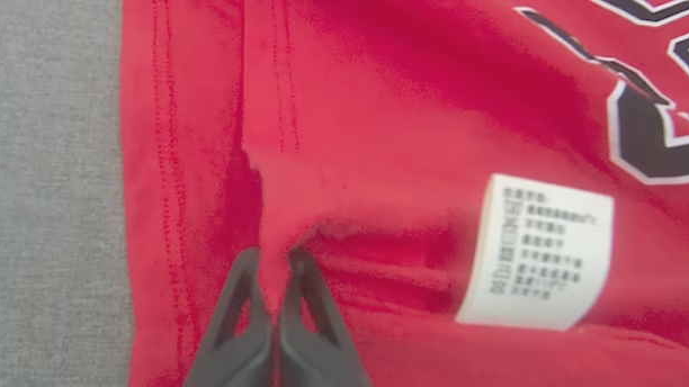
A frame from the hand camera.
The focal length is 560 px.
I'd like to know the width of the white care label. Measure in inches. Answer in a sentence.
The real-world width of the white care label is close to 1.0 in.
